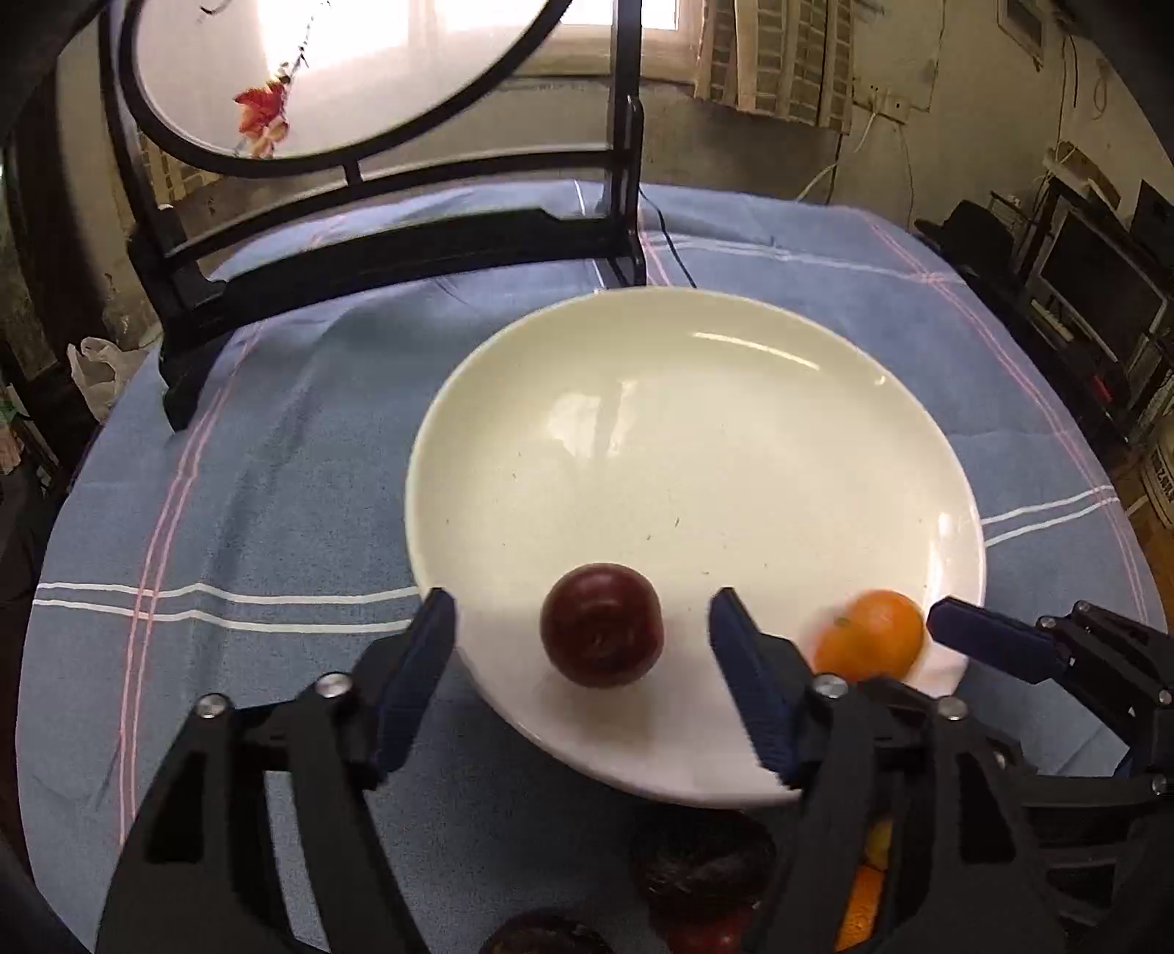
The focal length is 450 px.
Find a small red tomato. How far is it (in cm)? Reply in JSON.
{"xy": [601, 624], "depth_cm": 11.7}
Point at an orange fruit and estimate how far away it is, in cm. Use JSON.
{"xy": [878, 634], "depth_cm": 11.4}
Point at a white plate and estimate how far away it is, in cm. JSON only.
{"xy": [706, 442], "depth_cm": 21.0}
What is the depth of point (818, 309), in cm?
30.1
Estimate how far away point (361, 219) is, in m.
0.388
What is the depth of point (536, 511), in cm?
18.6
